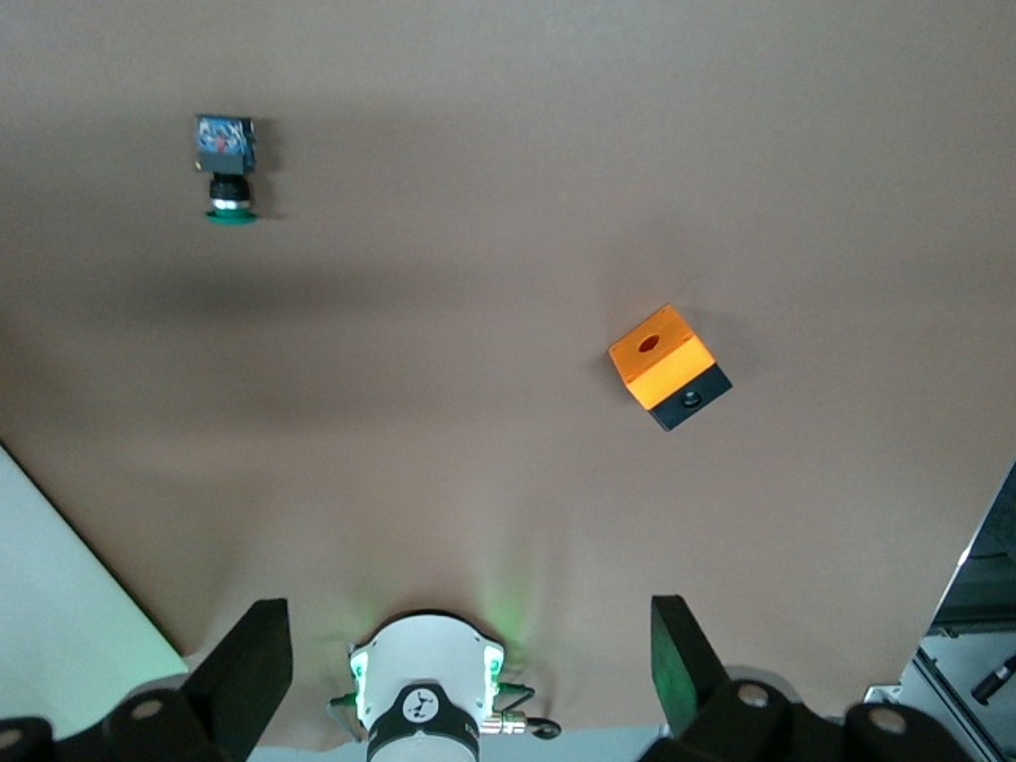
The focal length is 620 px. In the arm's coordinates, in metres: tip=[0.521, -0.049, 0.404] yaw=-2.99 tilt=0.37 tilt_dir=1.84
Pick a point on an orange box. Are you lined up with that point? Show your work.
Orange box: pixel (667, 370)
Spot straight below the gripper: (469, 232)
Offset right in the picture ≈ 0.162 m
Offset up in the picture ≈ -0.104 m
Picture right, in the arm's axes = (cos(yaw), sin(yaw)) = (cos(-2.99), sin(-2.99)) = (-0.989, -0.151)
Picture up, in the arm's axes = (-sin(yaw), cos(yaw)) = (0.151, -0.989)
Move = offset right × picture right + offset up × picture up = 0.162 × (-0.989, -0.151) + (-0.104) × (0.151, -0.989) = (-0.176, 0.078) m
Goal = tip + move = (0.521, -0.049) + (-0.176, 0.078) = (0.345, 0.029) m
Distance to move = √((-0.176)² + 0.078²) = 0.193 m
Lined up (within 0.02 m)? 0.193 ≥ 0.02, so no
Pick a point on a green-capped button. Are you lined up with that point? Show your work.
Green-capped button: pixel (227, 164)
Spot straight below the gripper: (469, 232)
Offset right in the picture ≈ -0.179 m
Offset up in the picture ≈ 0.064 m
Picture right, in the arm's axes = (cos(yaw), sin(yaw)) = (cos(-2.99), sin(-2.99)) = (-0.989, -0.151)
Picture up, in the arm's axes = (-sin(yaw), cos(yaw)) = (0.151, -0.989)
Move = offset right × picture right + offset up × picture up = -0.179 × (-0.989, -0.151) + 0.064 × (0.151, -0.989) = (0.187, -0.036) m
Goal = tip + move = (0.521, -0.049) + (0.187, -0.036) = (0.708, -0.085) m
Distance to move = √(0.187² + (-0.036)²) = 0.190 m
Lined up (within 0.02 m)? 0.190 ≥ 0.02, so no
